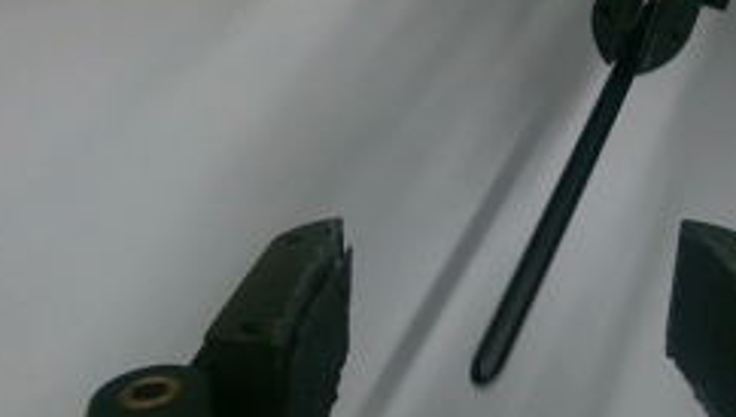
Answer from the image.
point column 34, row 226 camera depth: 21 cm
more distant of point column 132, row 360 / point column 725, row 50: point column 725, row 50
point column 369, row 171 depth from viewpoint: 21 cm
